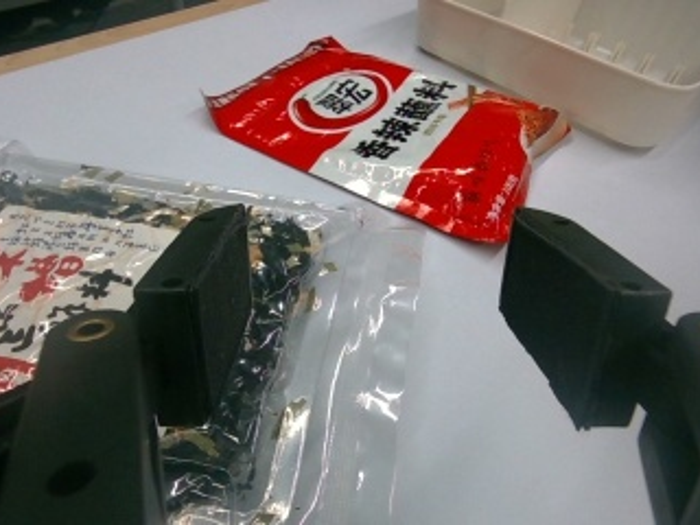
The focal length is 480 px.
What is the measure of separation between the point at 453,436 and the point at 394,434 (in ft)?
0.076

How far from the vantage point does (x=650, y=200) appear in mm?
293

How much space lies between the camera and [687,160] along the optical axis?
325 mm

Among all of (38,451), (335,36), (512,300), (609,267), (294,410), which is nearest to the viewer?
(38,451)

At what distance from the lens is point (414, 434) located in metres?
0.183

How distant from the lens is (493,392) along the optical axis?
0.647ft

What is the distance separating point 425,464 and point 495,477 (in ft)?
0.085

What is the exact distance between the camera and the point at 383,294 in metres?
0.224

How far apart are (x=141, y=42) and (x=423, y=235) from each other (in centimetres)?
30.2

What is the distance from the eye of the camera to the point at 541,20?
403mm

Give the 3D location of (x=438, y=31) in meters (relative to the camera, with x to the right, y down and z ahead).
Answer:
(0.071, -0.185, 0.380)

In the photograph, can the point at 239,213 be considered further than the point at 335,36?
No

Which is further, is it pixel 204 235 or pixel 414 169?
pixel 414 169

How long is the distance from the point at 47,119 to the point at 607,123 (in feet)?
1.220

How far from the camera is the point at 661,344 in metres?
0.074

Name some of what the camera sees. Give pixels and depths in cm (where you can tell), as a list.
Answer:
- clear seaweed bag (25, 287)
- red sachet (399, 121): 31.8 cm

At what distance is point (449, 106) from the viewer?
0.323 metres

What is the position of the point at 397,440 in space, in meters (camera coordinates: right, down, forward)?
(0.018, 0.068, 0.181)
